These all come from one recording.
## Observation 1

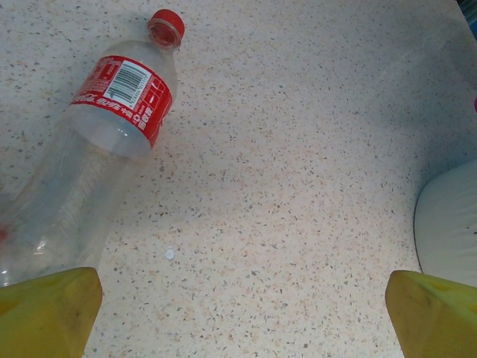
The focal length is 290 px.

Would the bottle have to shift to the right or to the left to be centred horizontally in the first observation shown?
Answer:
right
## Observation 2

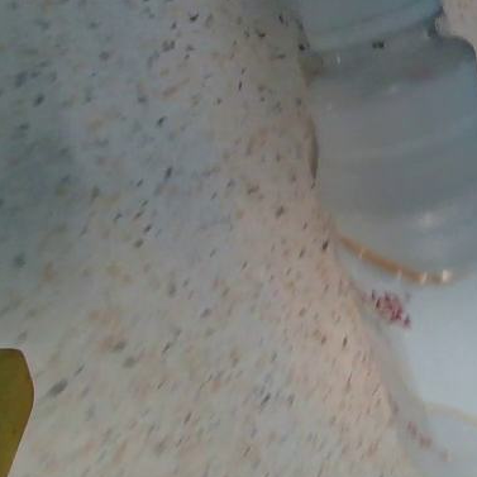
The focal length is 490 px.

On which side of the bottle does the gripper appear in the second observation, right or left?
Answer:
left
